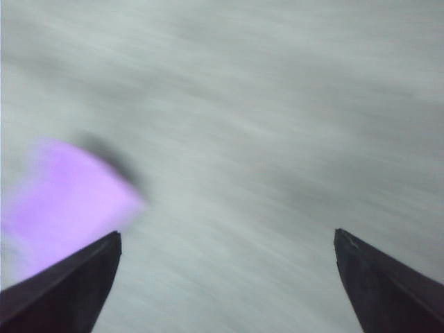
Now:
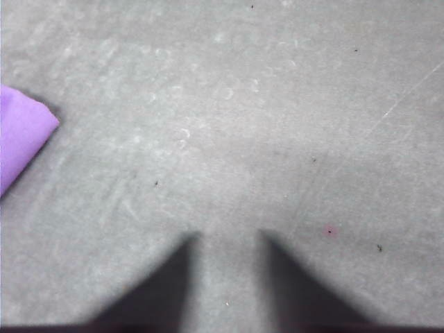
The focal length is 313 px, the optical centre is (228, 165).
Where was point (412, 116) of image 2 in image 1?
out of view
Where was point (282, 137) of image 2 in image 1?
hidden
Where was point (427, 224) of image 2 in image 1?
out of view
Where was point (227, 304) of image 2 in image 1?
out of view
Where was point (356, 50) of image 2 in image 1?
out of view
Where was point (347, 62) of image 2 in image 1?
out of view
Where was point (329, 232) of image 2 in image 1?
out of view
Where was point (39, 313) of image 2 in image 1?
out of view
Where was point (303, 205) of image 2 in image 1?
out of view
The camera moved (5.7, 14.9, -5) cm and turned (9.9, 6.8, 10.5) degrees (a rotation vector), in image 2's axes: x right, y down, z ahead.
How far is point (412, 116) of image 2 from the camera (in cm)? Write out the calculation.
Same point in image 1: out of view, so can't triangulate
Depth ≈ 28.2 cm
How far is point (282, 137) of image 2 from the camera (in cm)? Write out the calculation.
Same point in image 1: hidden, so can't triangulate
Depth ≈ 29.4 cm
